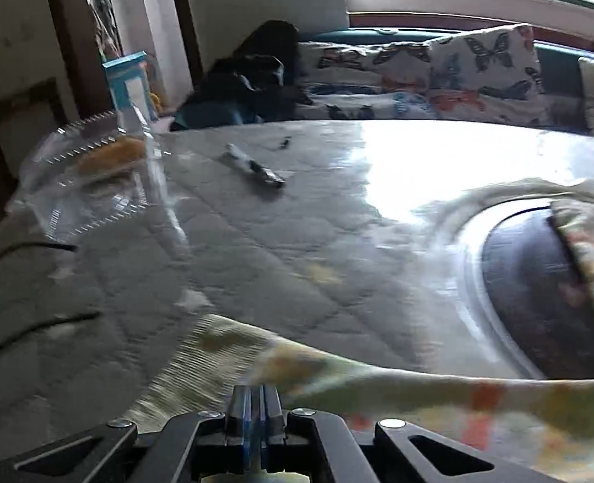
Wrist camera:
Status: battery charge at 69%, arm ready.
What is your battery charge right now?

My battery charge is at 69%.

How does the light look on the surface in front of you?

Strong glare on part of it.

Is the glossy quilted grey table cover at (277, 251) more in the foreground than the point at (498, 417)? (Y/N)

N.

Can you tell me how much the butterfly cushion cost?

I can't tell what the cushion cost from a photo.

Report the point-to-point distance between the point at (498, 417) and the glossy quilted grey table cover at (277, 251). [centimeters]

17.2 centimetres.

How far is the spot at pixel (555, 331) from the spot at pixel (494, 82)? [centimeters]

179.6 centimetres.

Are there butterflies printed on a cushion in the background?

Yes, there are.

